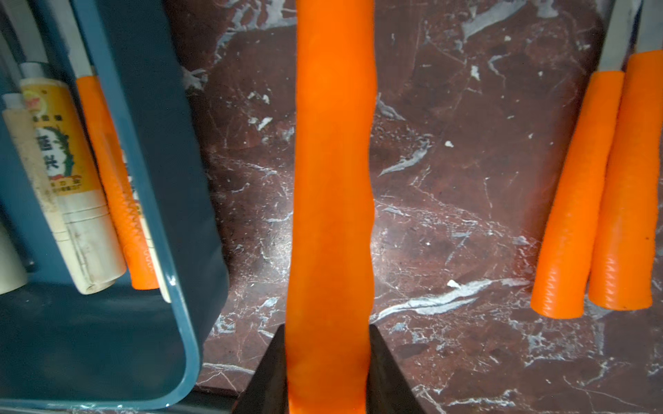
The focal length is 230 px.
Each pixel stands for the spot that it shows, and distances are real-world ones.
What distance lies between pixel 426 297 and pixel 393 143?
11.9 centimetres

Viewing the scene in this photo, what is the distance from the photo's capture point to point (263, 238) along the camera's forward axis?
18.5 cm

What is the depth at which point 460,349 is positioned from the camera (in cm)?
19.9

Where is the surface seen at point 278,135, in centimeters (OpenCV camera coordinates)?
(-3.3, -4.4, 16.1)

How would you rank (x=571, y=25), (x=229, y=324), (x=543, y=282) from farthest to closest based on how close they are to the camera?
1. (x=229, y=324)
2. (x=543, y=282)
3. (x=571, y=25)

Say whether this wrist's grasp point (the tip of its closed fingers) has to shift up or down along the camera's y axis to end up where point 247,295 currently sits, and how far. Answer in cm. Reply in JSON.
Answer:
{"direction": "down", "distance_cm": 2.4}

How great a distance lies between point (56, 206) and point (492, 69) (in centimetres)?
29.6

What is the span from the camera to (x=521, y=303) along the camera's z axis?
18.1 centimetres

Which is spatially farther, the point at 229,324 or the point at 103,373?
the point at 229,324

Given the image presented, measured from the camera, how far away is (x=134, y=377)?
0.157 metres

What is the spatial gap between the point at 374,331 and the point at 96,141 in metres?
0.204

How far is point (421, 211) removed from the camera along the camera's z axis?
0.549 feet

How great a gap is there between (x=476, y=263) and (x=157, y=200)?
0.206 metres

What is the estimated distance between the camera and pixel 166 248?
10.8cm

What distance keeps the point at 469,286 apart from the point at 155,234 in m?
0.209

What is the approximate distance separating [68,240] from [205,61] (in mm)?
148

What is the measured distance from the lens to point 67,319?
0.681 feet

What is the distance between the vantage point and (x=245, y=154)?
0.167 meters

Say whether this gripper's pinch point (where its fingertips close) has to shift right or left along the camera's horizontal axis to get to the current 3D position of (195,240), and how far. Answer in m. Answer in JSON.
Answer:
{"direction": "left", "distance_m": 0.077}

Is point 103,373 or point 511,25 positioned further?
point 103,373

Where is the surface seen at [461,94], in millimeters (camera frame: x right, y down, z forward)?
(84, -63, 144)

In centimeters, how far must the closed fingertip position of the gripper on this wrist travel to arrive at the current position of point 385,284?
10.4

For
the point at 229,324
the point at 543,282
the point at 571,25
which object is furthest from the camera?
the point at 229,324

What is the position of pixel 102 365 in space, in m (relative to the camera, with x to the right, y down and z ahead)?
(-0.164, 0.110, 0.169)

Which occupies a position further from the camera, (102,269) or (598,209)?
(102,269)

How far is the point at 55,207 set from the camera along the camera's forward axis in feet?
0.523

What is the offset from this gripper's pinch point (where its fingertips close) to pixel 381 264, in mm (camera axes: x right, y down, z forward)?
(43, -7, 87)
